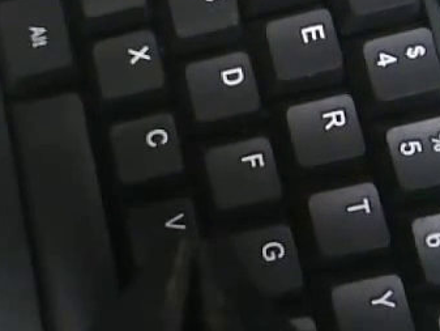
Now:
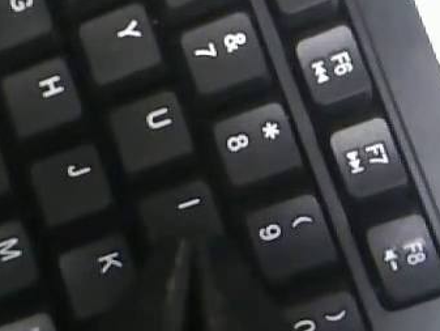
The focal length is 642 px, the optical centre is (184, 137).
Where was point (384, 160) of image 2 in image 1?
out of view
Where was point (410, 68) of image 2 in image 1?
out of view
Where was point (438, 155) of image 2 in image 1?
out of view
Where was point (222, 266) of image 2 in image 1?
on the gripper
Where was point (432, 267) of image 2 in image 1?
out of view
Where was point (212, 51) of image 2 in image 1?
out of view
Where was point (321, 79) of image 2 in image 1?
out of view
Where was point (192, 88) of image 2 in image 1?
out of view
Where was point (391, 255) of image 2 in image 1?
out of view
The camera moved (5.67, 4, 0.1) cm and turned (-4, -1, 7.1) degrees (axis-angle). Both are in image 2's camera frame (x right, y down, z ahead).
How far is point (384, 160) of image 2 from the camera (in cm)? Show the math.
Match in image 1: out of view, so can't triangulate
Estimated depth: about 12.4 cm
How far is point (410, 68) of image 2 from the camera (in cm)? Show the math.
Match in image 1: out of view, so can't triangulate
Estimated depth: about 12.7 cm
